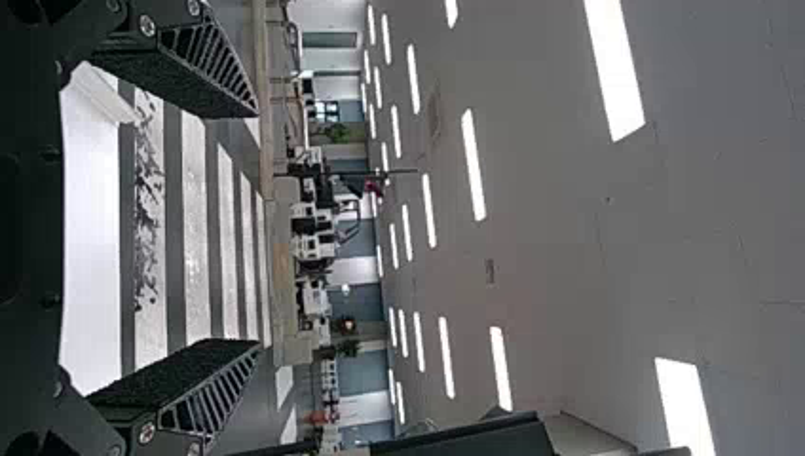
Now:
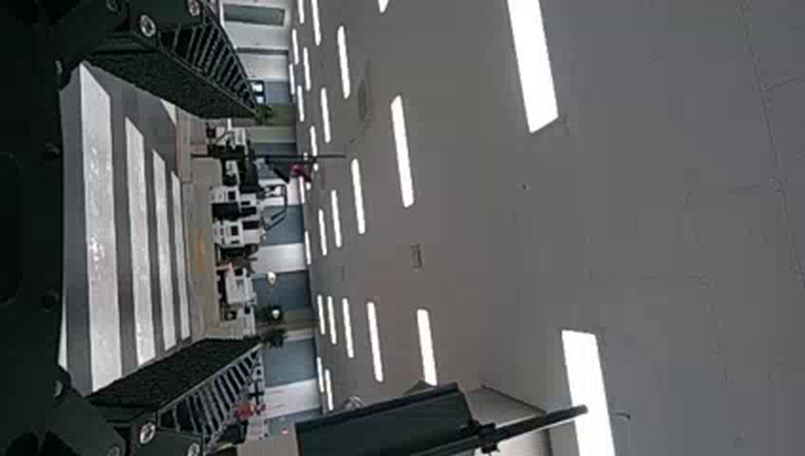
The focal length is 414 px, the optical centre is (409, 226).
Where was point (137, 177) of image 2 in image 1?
[227, 197]
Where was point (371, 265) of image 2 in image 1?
[442, 279]
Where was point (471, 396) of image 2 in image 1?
[551, 424]
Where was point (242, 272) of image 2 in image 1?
[318, 284]
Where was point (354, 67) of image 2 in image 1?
[423, 83]
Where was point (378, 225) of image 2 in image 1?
[449, 240]
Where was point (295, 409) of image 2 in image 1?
[367, 419]
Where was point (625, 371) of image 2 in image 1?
[737, 411]
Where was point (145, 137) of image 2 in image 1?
[234, 161]
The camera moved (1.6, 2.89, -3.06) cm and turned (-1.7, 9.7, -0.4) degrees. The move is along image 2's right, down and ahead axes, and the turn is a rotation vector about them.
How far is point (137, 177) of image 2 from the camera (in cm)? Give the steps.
Same point in image 1: (227, 197)
Lens distortion: small
Corrected for the turn = (227, 197) rotated by (1.7, -9.7, 0.4) degrees = (135, 180)
Shift in y = 180 - 177 = 3 px, too small to triangulate
Depth: about 395.9 cm
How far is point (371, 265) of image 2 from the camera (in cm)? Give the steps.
Same point in image 1: (442, 279)
Lens distortion: small
Corrected for the turn = (442, 279) rotated by (1.7, -9.7, 0.4) degrees = (371, 267)
Shift in y = 267 - 265 = 2 px, too small to triangulate
Depth: about 658.0 cm
